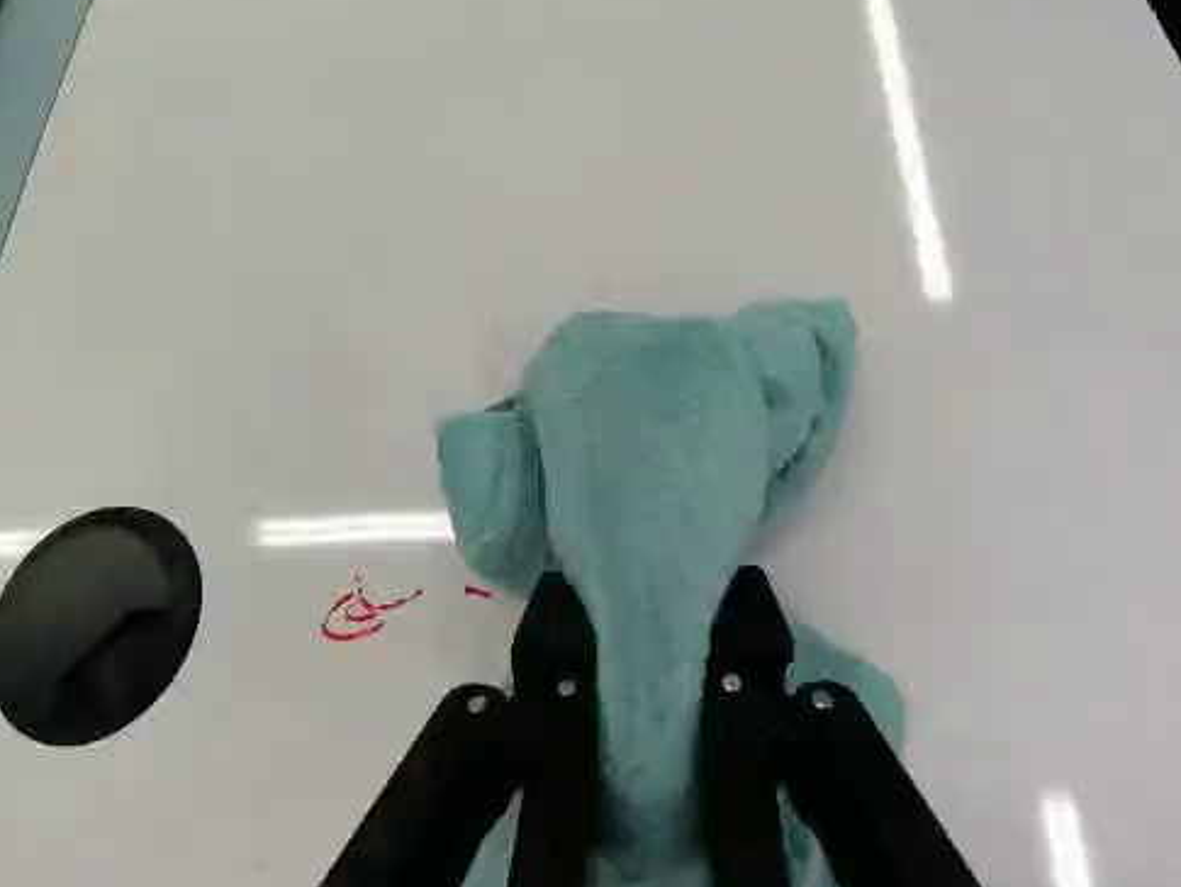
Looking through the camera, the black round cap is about 220 mm away.
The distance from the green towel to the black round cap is 246 mm.
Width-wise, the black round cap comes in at 91 mm.
